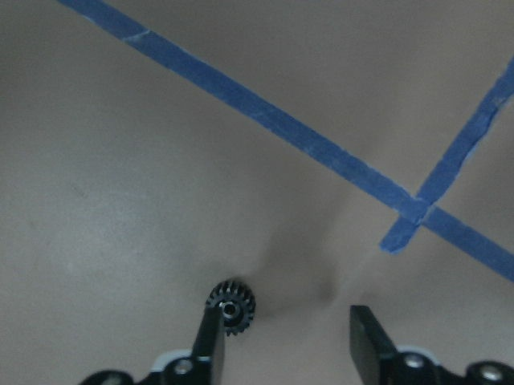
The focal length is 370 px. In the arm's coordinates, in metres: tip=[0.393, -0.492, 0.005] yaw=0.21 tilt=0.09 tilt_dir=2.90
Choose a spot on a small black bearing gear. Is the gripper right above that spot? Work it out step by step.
Small black bearing gear: pixel (233, 296)
Going straight down, the gripper lands at: (286, 316)
Offset right in the image ≈ -0.022 m
Offset up in the image ≈ 0.013 m
Image right, in the arm's axes = (cos(yaw), sin(yaw)) = (cos(0.21), sin(0.21)) = (0.978, 0.208)
Image up, in the arm's axes = (-sin(yaw), cos(yaw)) = (-0.208, 0.978)
Move = offset right · image right + offset up · image up = -0.022 · (0.978, 0.208) + 0.013 · (-0.208, 0.978) = (-0.024, 0.008) m
Goal = tip + move = (0.393, -0.492) + (-0.024, 0.008) = (0.369, -0.484) m
Length of the move = √((-0.024)² + 0.008²) = 0.025 m
Lined up (within 0.02 m)? 0.025 ≥ 0.02, so no
